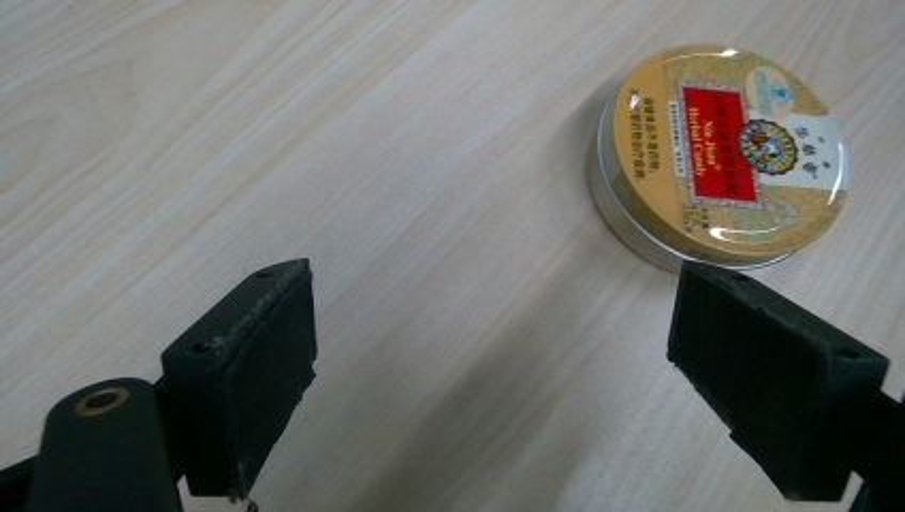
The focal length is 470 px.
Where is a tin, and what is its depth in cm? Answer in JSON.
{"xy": [720, 154], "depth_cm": 13.2}
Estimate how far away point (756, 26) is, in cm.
17.9
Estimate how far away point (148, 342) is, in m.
0.128
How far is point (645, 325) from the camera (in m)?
0.139
